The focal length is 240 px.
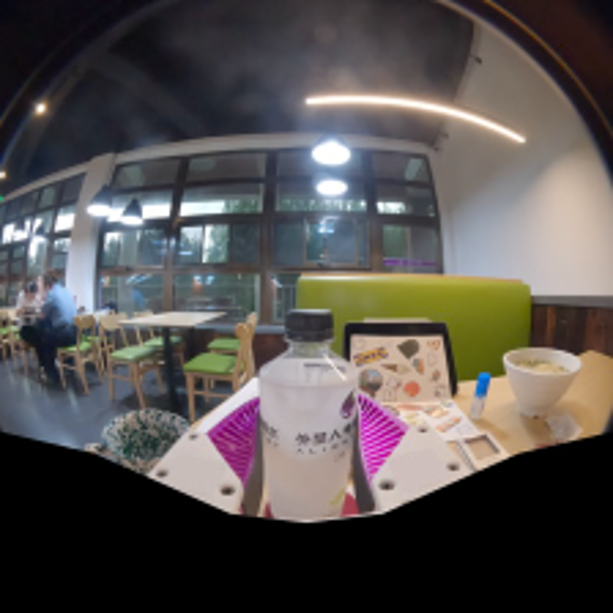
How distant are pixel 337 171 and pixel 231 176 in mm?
1469

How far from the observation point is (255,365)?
8.779ft

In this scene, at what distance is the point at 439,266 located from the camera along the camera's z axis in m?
2.806

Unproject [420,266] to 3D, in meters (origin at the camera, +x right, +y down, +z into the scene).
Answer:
(1.446, -0.494, 2.824)

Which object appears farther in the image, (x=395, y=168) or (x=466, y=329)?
(x=395, y=168)

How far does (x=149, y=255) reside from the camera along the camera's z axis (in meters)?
2.788

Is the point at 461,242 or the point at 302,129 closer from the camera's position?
the point at 461,242

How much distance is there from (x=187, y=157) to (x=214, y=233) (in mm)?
1389

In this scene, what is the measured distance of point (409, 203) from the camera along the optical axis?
9.236ft

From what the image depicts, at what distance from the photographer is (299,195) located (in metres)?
2.879

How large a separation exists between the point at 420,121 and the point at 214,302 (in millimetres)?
3651

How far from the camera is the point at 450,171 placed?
2.138 m

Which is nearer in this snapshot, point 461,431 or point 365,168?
point 461,431

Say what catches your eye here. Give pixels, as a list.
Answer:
- pale table (504, 425)
- white ceramic cup (540, 376)
- clear plastic bottle (307, 417)

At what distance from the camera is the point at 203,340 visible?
2.614m

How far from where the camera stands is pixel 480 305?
95.6 cm

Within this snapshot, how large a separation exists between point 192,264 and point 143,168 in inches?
79.25

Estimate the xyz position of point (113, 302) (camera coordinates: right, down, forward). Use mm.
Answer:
(-3007, -42, 2767)
